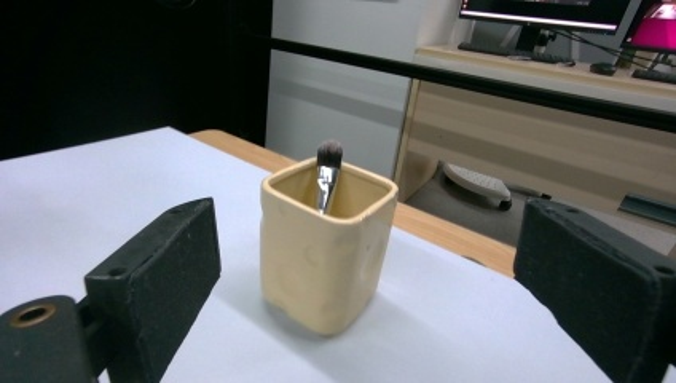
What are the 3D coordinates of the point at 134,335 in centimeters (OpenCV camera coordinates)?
(-3.6, 2.5, 6.1)

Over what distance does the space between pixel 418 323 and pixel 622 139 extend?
1173 millimetres

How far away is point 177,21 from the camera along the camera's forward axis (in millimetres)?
1236

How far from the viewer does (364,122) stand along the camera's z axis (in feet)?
5.090

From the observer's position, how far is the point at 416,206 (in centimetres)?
171.5

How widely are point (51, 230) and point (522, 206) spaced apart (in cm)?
194.0

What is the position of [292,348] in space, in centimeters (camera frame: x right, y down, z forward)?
(-3.3, 11.4, 25.1)

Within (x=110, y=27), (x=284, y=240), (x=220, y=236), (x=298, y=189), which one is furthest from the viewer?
(x=110, y=27)

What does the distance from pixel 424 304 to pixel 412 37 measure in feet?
3.960

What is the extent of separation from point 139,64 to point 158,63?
0.222 ft

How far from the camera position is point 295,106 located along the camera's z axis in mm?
1747

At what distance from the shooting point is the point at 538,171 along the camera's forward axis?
4.115 ft

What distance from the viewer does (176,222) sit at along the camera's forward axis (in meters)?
0.079

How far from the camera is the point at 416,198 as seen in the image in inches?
70.29

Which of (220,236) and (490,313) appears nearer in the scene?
(490,313)

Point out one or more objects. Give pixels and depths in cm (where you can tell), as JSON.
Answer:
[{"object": "monitor", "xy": [549, 11]}, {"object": "brush", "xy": [326, 169], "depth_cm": 28.1}]

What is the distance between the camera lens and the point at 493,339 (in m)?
0.277

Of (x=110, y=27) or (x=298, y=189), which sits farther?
(x=110, y=27)
